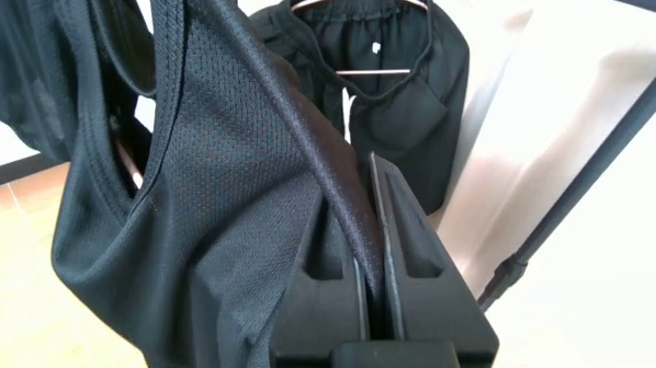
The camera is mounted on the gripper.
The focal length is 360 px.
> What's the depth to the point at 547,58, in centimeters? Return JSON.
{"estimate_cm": 54.0}
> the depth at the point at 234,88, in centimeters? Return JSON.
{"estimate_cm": 11.8}
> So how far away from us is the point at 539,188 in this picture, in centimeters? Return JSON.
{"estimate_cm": 65.7}
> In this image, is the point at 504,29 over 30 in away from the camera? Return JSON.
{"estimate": false}
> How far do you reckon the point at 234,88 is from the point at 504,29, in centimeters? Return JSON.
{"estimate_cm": 57.8}
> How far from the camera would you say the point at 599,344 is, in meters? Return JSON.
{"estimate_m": 0.694}
